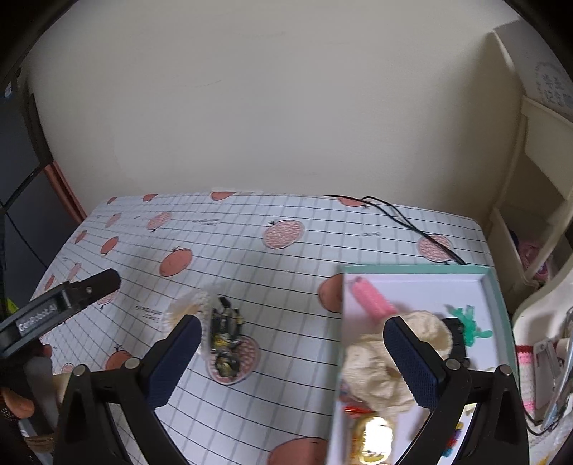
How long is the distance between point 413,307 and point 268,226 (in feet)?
0.868

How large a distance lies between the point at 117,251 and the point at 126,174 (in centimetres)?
42.5

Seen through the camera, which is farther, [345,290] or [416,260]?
[416,260]

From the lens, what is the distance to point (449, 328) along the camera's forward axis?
7.35 inches

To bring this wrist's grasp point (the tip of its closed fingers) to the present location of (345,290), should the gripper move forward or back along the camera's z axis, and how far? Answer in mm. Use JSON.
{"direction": "forward", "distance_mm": 121}

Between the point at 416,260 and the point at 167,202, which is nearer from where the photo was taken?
the point at 416,260

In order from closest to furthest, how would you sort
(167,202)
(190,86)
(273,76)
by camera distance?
(273,76) < (190,86) < (167,202)

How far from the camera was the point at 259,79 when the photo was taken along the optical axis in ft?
1.074

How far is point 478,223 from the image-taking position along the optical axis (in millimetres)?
383

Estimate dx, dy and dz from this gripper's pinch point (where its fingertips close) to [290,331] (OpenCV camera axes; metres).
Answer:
(-0.001, 0.058, 0.123)

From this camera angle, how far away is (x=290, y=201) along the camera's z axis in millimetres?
420

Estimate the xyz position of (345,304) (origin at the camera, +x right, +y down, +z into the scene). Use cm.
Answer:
(6.7, 6.4, 25.9)

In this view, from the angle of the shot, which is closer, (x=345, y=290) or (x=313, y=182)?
(x=345, y=290)

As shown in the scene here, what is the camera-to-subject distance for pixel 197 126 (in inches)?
17.13

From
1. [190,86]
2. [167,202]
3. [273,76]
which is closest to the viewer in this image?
[273,76]

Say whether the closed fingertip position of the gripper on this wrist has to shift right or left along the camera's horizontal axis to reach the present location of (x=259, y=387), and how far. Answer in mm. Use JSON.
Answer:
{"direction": "left", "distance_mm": 36}

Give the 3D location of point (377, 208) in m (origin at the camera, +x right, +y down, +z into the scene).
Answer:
(0.158, -0.081, 0.377)

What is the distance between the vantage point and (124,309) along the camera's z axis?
299mm

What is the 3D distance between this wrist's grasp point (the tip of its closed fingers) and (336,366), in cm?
13.3

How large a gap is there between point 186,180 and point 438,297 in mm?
661

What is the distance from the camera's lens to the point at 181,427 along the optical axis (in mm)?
175

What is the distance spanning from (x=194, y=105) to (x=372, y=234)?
47.7 cm

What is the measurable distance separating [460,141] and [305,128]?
0.313m

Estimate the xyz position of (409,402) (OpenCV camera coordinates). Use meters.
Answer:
(0.103, 0.130, 0.137)

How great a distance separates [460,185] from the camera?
34.8 cm

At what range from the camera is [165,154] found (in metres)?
0.521

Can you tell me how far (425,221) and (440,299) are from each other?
0.518 feet
